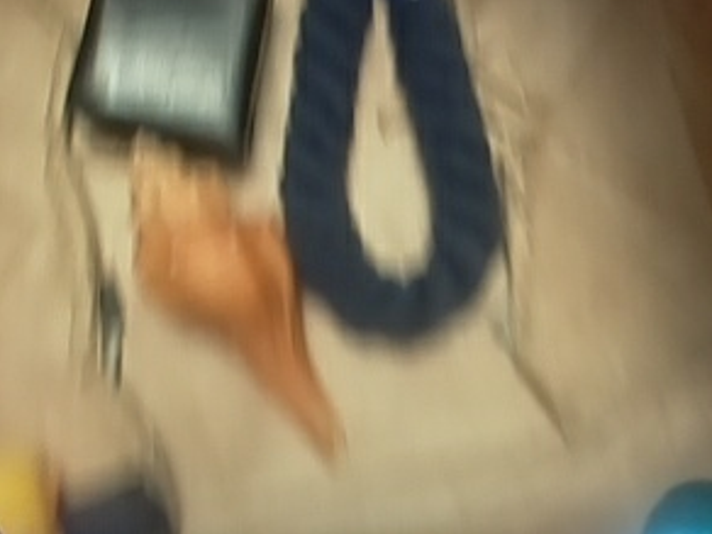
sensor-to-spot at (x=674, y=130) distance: 8 in
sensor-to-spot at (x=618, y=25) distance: 8 in
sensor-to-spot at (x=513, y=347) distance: 8 in
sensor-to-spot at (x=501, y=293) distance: 8 in
